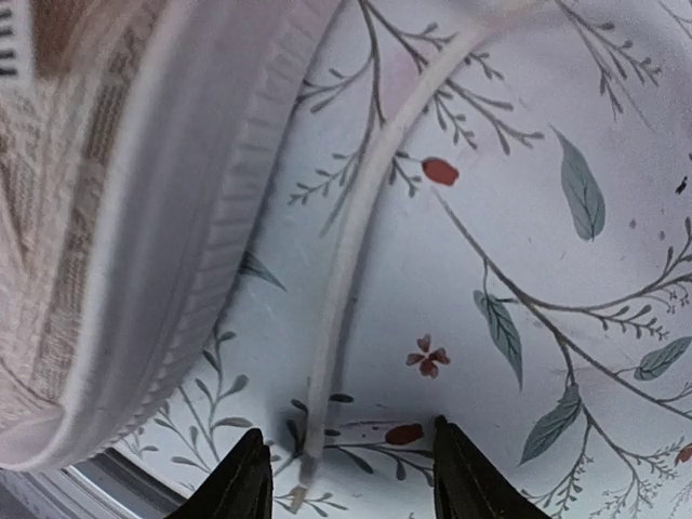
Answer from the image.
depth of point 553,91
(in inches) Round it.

around 3 in

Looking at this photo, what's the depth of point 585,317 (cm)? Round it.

around 8 cm

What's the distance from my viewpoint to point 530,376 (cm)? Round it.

around 9 cm

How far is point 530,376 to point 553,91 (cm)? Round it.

around 7 cm

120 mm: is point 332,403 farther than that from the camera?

no

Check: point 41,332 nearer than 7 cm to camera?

yes

